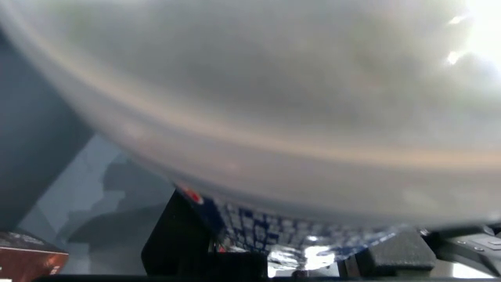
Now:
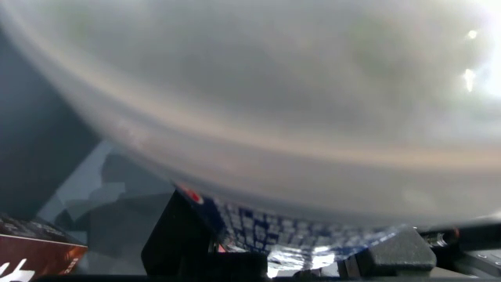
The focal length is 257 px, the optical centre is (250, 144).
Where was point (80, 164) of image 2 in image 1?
[59, 174]
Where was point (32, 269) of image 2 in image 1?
[9, 278]
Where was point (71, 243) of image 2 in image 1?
[50, 251]
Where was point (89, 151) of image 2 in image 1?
[69, 161]
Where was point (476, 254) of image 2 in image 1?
[455, 240]
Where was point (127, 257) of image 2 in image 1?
[109, 262]
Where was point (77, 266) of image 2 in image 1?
[59, 273]
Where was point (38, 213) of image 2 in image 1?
[18, 224]
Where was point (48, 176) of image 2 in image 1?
[28, 188]
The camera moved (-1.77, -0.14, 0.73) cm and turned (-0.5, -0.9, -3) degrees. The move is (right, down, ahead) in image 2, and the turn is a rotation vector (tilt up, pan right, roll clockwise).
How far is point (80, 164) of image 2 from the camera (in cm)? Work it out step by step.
Same point in image 1: (59, 174)
Lens distortion: small
Without the rotation = (59, 174) rotated by (0.5, 0.9, 3) degrees = (64, 162)
Shift in x = 64 - 80 = -16 px
Pixels from centre = 64 - 250 = -186 px
Depth = (focal length × move right - pixels from centre × move ahead) / shift = (257 × (-1.77) - (-186) × 0.73) / (-16) = (-454.89 - (-135.78)) / (-16) = -319.11 / (-16) = 19.9 cm
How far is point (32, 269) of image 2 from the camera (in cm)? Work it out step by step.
Same point in image 1: (9, 278)
Lens distortion: small
Without the rotation = (9, 278) rotated by (0.5, 0.9, 3) degrees = (11, 261)
Shift in x = 11 - 32 = -21 px
Pixels from centre = 11 - 250 = -239 px
Depth = (focal length × move right - pixels from centre × move ahead) / shift = (257 × (-1.77) - (-239) × 0.73) / (-21) = (-454.89 - (-174.47)) / (-21) = -280.42 / (-21) = 13.4 cm
